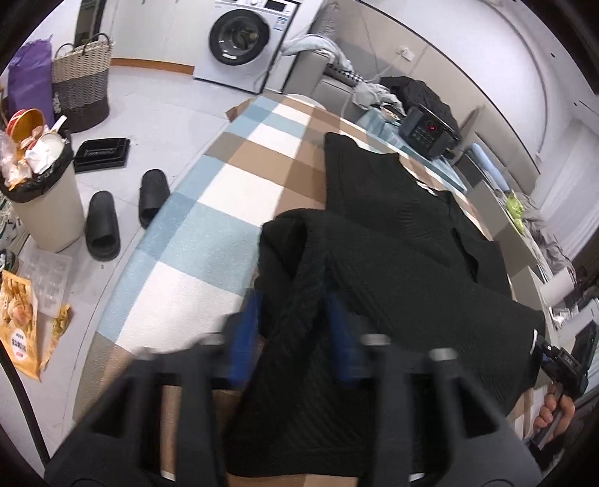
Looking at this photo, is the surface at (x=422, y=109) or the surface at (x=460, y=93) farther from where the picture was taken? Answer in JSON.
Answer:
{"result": "surface at (x=460, y=93)"}
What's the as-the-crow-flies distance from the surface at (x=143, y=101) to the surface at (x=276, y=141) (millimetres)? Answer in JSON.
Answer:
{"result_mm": 1430}
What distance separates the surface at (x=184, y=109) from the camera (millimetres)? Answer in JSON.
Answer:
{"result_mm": 1120}
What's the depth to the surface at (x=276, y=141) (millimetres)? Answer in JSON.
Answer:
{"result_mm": 290}
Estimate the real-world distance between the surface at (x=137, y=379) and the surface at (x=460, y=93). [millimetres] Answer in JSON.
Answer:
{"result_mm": 3047}
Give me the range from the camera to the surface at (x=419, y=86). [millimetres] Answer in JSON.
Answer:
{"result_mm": 1406}
